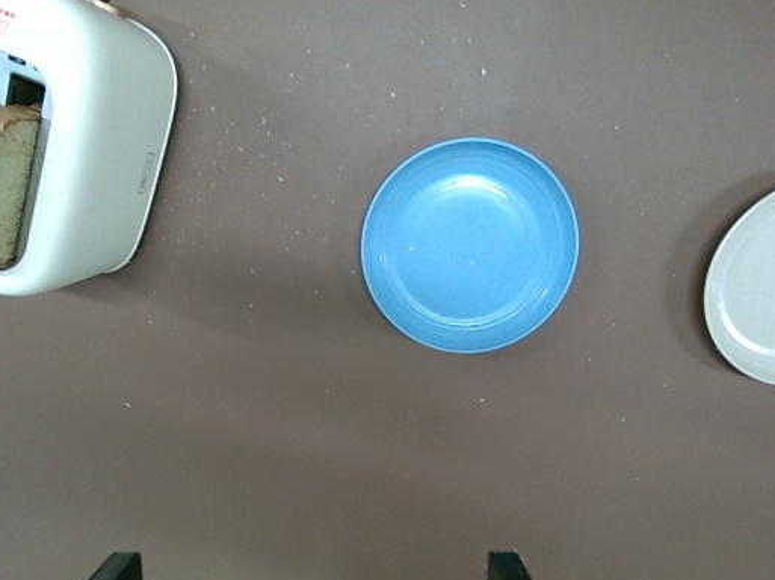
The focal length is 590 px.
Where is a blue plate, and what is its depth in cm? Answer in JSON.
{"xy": [472, 224], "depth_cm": 54.9}
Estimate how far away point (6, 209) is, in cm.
40.1
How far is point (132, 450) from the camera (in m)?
0.655
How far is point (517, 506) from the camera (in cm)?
64.5
